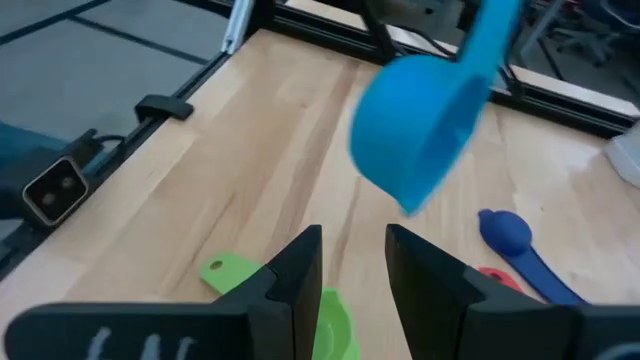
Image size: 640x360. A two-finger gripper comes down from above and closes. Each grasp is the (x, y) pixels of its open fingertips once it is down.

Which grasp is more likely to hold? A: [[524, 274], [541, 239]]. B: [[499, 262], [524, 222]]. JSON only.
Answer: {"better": "B", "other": "misses"}

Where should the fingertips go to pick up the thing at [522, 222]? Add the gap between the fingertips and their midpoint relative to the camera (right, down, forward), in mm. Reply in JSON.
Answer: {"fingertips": [[479, 210], [536, 253]], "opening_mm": 69, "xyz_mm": [198, 53, 345]}

